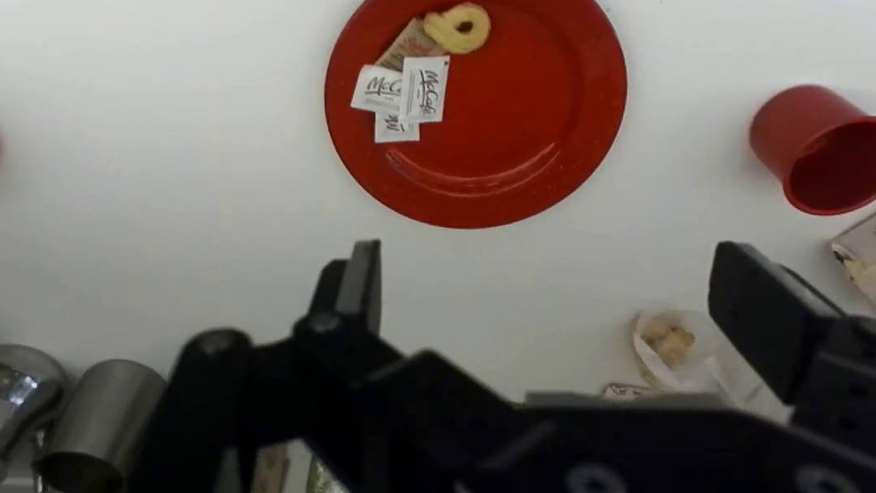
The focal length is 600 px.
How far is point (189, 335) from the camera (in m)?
0.72
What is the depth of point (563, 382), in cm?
75.5
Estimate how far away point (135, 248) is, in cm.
65.1
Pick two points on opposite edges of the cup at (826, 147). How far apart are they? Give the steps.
True size ≈ 9.3 cm
Edges: (796, 207), (849, 102)
Apparent size = √((849 − 796)² + (207 − 102)²) = 118 px
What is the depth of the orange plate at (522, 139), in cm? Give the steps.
True size ≈ 26.1 cm
Edges: (325, 90), (626, 90)
Apparent size = 626 − 325 = 301 px
Depth = focal length × true size ÷ apparent size = 600 × 26.1 ÷ 301 = 52.0 cm
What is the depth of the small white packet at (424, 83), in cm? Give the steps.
True size ≈ 6.2 cm
Edges: (422, 123), (426, 56)
Apparent size = √((426 − 422)² + (123 − 56)²) = 67 px
Depth = focal length × true size ÷ apparent size = 600 × 6.2 ÷ 67 = 55.5 cm
